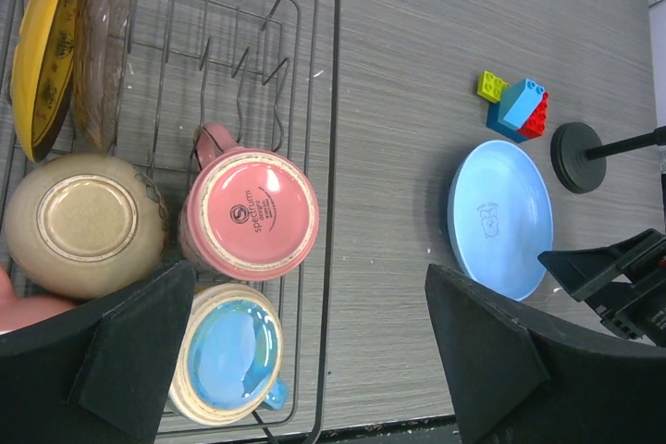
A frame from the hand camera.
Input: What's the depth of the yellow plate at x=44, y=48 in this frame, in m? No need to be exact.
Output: Roughly 0.22 metres
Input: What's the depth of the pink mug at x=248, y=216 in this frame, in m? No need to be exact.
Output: Roughly 0.25 metres
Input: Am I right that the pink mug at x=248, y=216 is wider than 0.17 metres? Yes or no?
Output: No
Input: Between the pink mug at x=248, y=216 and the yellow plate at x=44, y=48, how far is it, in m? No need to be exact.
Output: Roughly 0.15 metres
